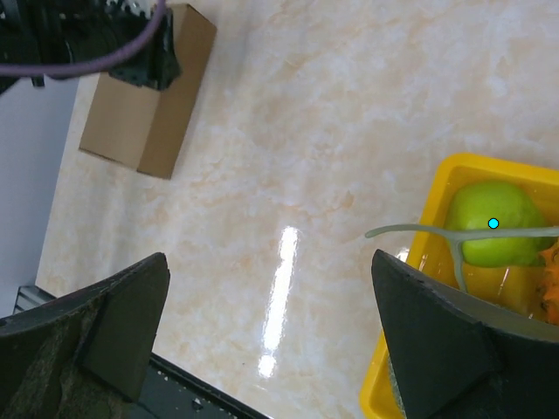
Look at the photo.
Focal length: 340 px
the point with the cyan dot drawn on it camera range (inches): 10.3
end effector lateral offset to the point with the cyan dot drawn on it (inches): 6.7 right
